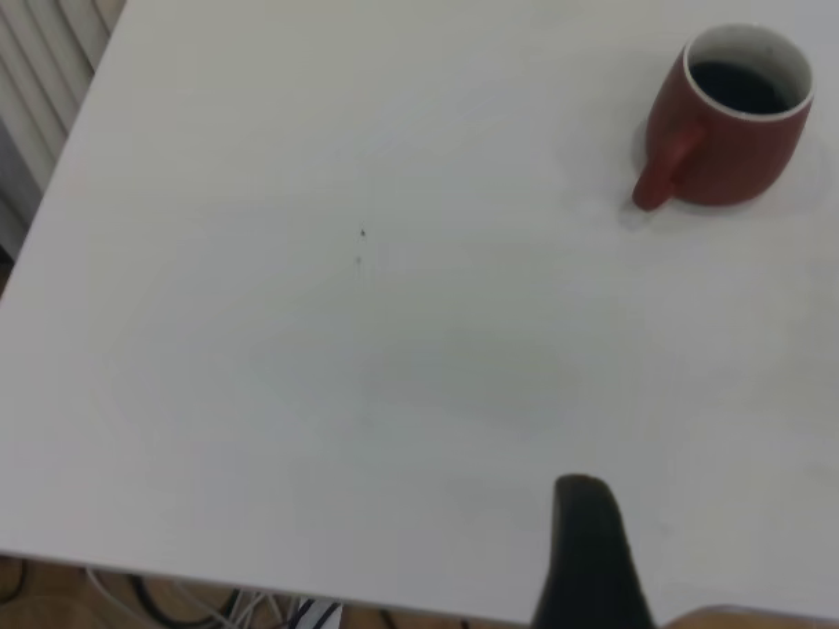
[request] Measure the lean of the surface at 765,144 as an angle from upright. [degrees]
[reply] 4
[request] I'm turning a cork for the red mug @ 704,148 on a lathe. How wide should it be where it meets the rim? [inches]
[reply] 3.1
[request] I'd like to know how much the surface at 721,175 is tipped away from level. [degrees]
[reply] 89
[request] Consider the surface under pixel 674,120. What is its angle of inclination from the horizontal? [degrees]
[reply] 75
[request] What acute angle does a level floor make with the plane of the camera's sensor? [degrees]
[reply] 27
